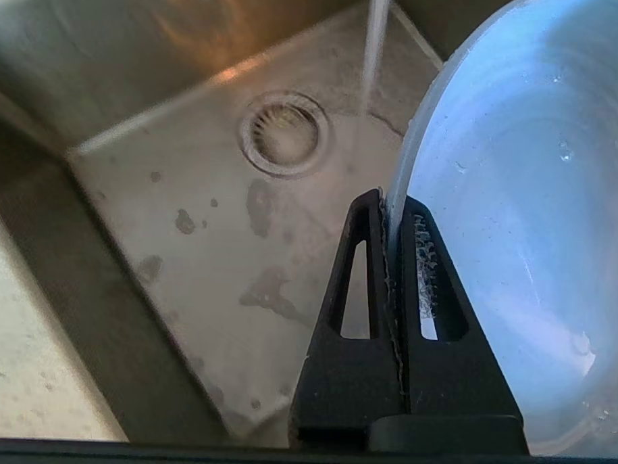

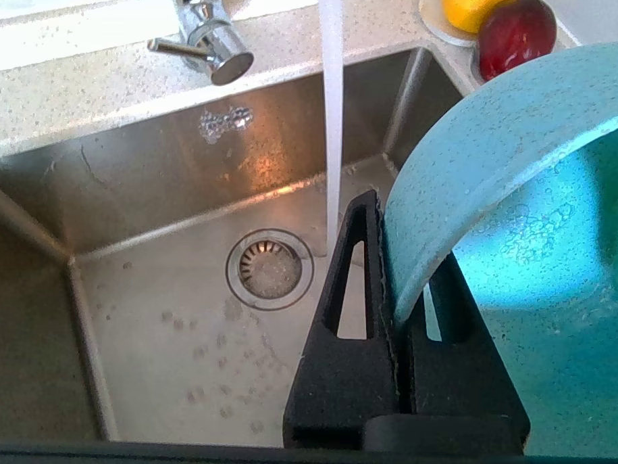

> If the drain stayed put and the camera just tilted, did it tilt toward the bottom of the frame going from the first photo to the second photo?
no
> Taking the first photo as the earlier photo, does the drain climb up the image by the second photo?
no
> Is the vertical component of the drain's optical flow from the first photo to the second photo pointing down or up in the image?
down
